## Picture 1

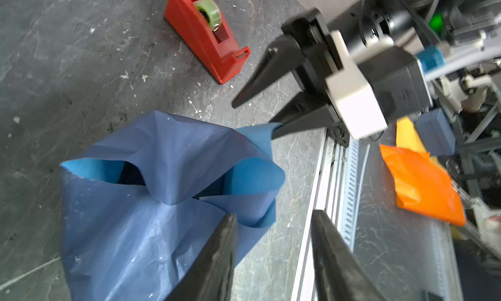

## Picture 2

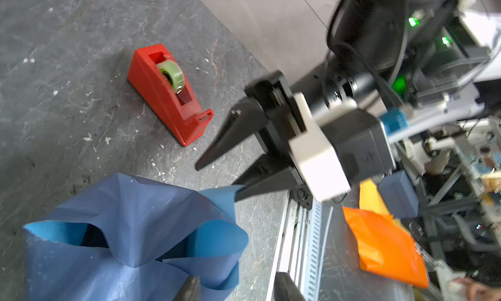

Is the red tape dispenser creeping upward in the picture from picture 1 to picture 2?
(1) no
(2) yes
(1)

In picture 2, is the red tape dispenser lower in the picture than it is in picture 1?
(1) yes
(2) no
(1)

